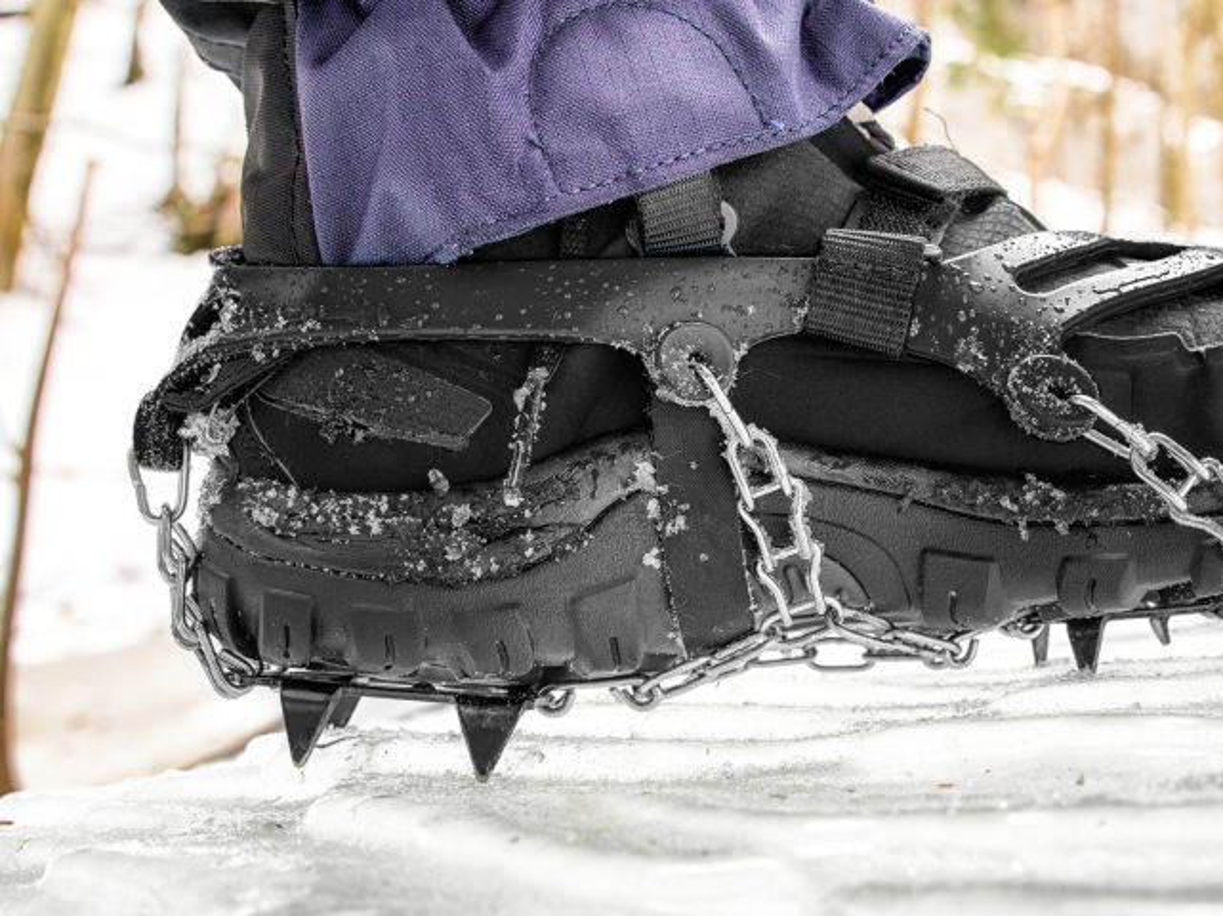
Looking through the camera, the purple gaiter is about 466 mm away.
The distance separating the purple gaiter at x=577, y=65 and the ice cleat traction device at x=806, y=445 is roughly 92 mm.
